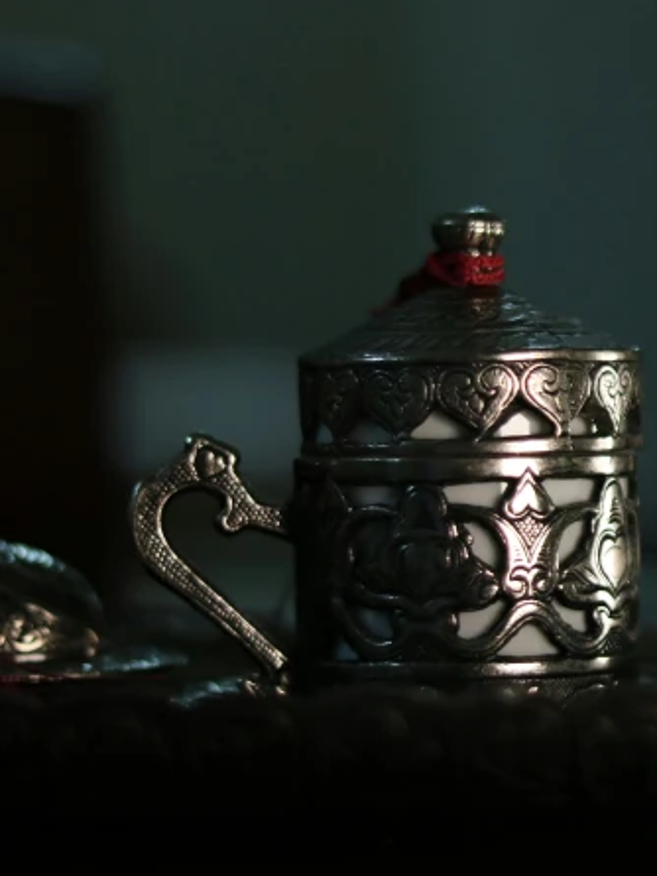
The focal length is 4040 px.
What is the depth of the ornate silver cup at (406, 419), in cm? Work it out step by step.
Edges: (131, 499), (637, 496)
Actual size ≈ 8.3 cm
Size in pixels = √((637 - 131)² + (499 - 496)²) = 506 px
Distance from the camera = focal length · actual size / size in pixels = 4040 · 8.3 / 506 = 66.3 cm
